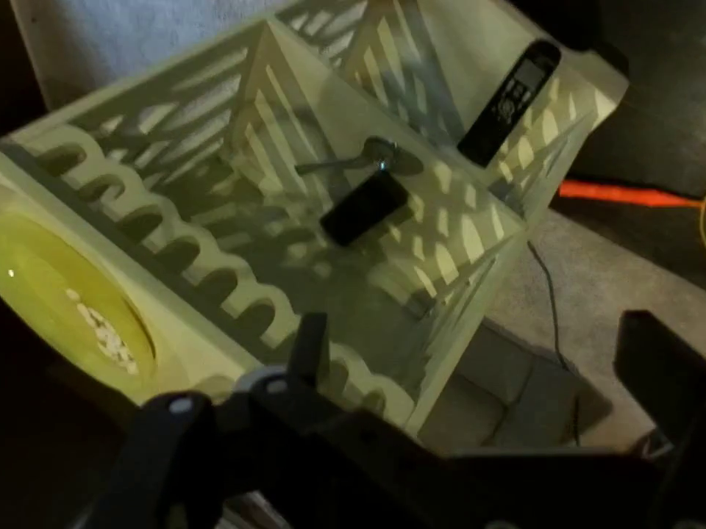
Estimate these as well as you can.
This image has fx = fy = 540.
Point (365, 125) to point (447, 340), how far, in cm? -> 27 centimeters
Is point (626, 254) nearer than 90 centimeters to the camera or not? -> no
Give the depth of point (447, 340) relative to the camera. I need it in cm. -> 53 centimeters
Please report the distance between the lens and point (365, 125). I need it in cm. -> 63 centimeters
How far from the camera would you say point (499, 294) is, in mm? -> 1814 millimeters
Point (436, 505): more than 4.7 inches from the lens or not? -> no
